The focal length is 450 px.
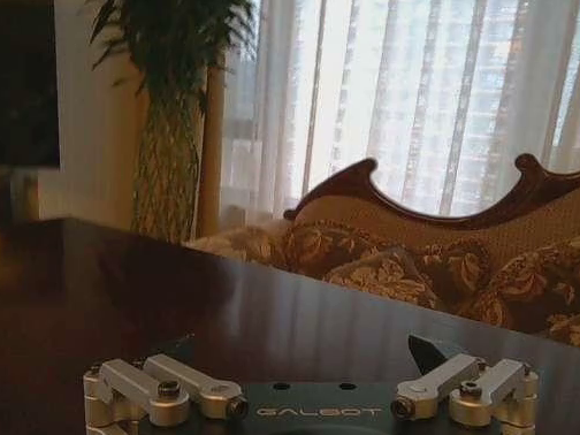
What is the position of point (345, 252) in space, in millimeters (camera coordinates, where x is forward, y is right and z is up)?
(1587, 196, -125)

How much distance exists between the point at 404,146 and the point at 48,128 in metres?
1.76

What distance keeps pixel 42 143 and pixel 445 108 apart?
1963 mm

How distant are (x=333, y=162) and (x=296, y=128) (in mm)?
299

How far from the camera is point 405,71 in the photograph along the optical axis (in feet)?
7.45

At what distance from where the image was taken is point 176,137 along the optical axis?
204.9 cm

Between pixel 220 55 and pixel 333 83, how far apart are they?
649 mm

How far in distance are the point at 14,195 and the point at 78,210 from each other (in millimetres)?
342

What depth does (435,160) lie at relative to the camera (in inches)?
88.84

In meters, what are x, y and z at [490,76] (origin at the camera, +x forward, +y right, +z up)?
(2.104, 0.920, 0.646)

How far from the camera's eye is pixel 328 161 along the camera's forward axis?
2517 millimetres

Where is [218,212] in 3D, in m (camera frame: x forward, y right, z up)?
(2.810, -0.450, 0.030)

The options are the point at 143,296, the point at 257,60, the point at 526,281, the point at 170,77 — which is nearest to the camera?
the point at 143,296

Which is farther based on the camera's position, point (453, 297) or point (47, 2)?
point (47, 2)

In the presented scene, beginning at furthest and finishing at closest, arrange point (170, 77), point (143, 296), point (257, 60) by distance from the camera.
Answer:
point (257, 60) > point (170, 77) > point (143, 296)

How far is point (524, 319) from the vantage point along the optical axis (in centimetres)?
127.1

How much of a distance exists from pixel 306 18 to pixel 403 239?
1473mm

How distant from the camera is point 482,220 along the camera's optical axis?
1.62 meters

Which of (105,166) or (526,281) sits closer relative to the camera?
(526,281)

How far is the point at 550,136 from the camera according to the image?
2022 millimetres

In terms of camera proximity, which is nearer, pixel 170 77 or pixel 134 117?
pixel 170 77

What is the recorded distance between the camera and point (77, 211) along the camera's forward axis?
2618mm

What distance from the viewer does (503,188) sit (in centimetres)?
212.0
